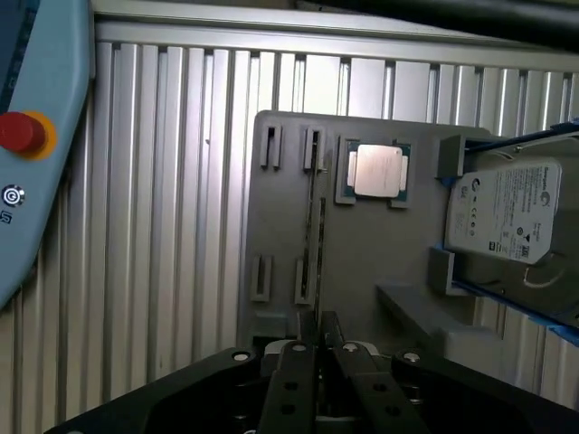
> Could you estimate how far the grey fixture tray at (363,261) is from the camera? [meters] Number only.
0.312
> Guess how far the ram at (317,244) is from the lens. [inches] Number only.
12.2
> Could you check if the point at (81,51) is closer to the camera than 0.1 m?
No
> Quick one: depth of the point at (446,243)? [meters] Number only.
0.304
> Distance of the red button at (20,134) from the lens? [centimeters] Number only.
25.4
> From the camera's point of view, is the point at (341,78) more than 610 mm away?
No
